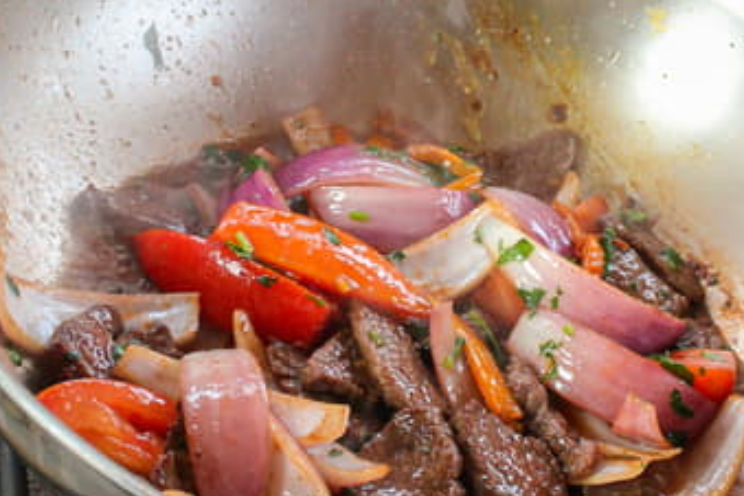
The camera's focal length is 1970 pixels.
How far off is the sliced beef seen at (411, 483) from whoever took this picture? Round it. Use a full sentence.
From the lens, the sliced beef seen at (411, 483) is about 0.52m away.

What is the depth value of the red onion slice seen at (578, 290)? Round it. Use a full sentence.
The z-distance from the camera to the red onion slice seen at (578, 290) is 0.58m.

Please tell me the depth of the tomato wedge seen at (321, 257) as seen from the camera. Round it. Use a full sentence.
The tomato wedge seen at (321, 257) has a depth from the camera of 0.56m.

Is distance camera to the spot at (453, 18) smaller than 0.5m? (yes/no)
no

dist the sliced beef seen at (411, 483) to the red onion slice seen at (578, 290)? Round it. Use a full sentence.
A straight line from the sliced beef seen at (411, 483) to the red onion slice seen at (578, 290) would be 0.09m long.

I want to know how far the spot at (110, 38) is from the camera. Round it. Tell me briefly.
Measured from the camera, the spot at (110, 38) is 0.59m away.

